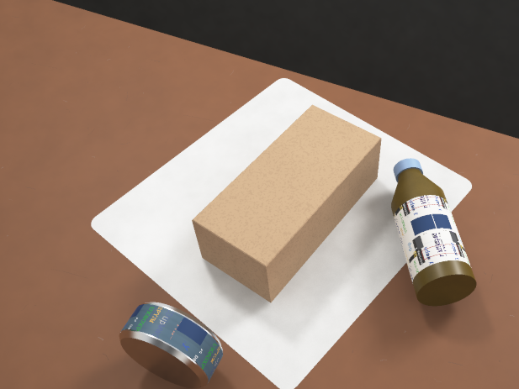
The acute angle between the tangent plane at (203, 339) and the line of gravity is 40°.
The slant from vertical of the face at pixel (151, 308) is 68°.
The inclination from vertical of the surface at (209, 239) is 0°.
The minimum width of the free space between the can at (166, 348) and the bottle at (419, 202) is 0.183 metres.
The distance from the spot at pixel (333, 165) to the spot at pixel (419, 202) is 0.093 metres.
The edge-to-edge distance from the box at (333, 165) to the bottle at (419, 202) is 0.018 metres.
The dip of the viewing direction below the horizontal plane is 51°.
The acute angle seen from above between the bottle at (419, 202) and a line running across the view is 85°.
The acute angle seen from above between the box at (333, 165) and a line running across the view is 51°.
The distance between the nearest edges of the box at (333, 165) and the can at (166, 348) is 0.073 metres.
